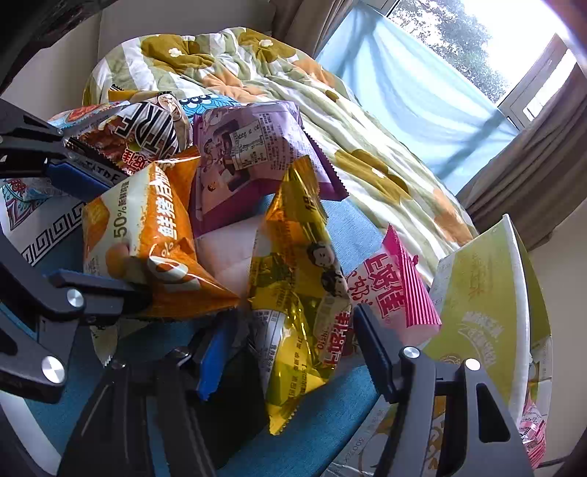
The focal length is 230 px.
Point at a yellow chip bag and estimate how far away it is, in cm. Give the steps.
Location: (298, 292)
Endpoints: (249, 301), (347, 286)
Size in pixels = sqrt((347 - 249)^2 + (301 - 286)^2) = 99 px
Actual size ≈ 3.9 cm
Depth = focal length * actual size / size in pixels = 230 * 3.9 / 99 = 9.1 cm
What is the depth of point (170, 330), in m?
0.121
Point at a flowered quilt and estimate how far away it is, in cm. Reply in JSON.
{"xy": [245, 65], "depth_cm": 65.6}
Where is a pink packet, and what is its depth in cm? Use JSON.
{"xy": [247, 146], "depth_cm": 13.9}
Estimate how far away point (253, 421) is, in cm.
10.9
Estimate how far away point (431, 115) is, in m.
0.886
